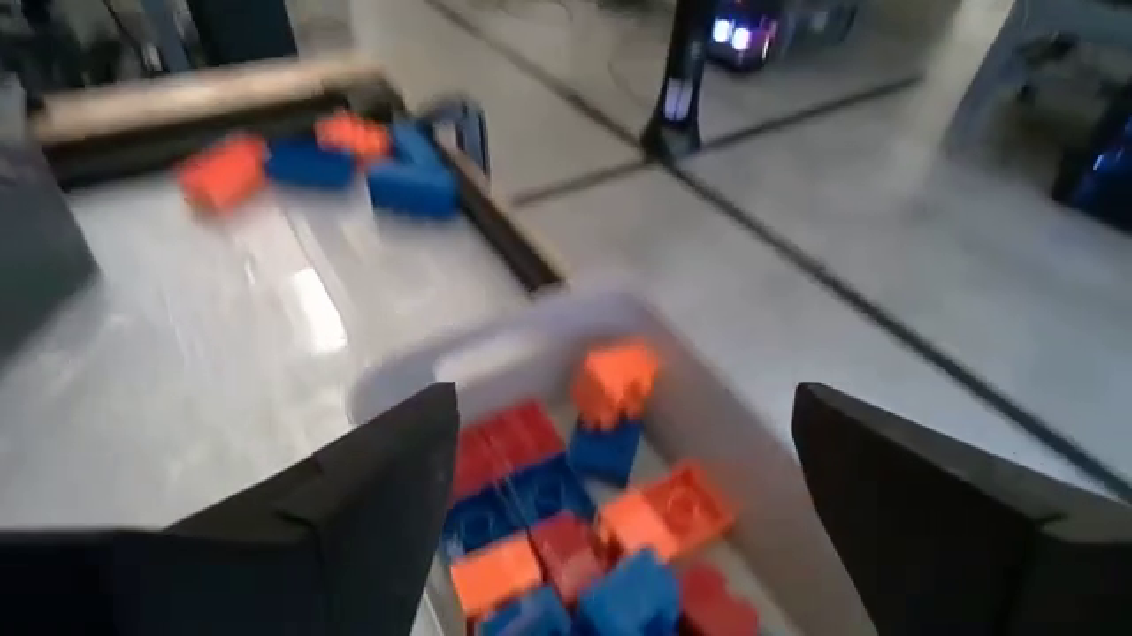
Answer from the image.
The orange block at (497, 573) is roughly 2.1 cm across.
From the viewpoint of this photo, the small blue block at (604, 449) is 27.1 cm away.
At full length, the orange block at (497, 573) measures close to 3.3 cm.
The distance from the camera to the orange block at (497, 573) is 21.9 cm.
